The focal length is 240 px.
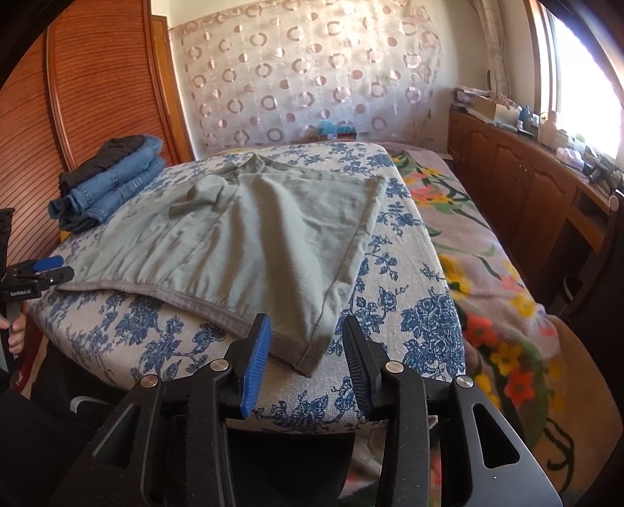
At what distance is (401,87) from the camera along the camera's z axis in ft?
4.889

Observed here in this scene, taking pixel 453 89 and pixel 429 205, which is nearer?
pixel 429 205

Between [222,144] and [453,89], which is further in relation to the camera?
[222,144]

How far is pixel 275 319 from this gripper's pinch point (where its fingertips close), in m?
0.025

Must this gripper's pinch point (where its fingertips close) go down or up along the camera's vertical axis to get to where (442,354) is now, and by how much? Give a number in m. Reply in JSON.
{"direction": "down", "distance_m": 0.021}

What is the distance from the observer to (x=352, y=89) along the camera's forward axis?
1624mm

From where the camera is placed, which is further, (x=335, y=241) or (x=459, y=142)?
(x=459, y=142)

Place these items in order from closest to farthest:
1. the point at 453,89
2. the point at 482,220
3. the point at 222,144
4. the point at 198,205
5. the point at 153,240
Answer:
the point at 153,240, the point at 198,205, the point at 482,220, the point at 453,89, the point at 222,144

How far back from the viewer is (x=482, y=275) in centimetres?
46.9

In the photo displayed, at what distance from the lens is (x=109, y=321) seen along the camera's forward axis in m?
0.163

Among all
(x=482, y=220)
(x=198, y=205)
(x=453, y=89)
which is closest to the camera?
(x=198, y=205)

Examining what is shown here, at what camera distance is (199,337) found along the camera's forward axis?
14.9cm

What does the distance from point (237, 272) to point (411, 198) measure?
20.5cm

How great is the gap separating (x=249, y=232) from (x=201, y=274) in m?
0.063

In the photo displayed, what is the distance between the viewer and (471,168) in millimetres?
1378

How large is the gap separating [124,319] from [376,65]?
2.178m

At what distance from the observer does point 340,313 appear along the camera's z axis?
152 mm

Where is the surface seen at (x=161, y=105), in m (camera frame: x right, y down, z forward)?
(-0.851, -0.907, 1.017)

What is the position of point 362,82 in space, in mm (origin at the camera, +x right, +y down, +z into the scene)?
(469, -1459, 1558)

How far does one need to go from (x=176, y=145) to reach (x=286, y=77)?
1102 mm

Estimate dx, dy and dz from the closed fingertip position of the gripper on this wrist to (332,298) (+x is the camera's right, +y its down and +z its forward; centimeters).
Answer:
(1.6, -1.0, 2.5)

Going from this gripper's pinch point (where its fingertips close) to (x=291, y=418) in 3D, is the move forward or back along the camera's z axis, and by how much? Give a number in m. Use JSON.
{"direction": "back", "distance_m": 0.023}

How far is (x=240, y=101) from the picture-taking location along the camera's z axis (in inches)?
70.13

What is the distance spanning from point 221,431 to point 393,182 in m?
0.310

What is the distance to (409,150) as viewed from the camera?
1211 mm

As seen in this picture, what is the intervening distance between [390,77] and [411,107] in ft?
1.047

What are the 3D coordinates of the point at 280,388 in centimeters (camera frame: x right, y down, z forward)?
(-1.3, 7.2, 11.9)
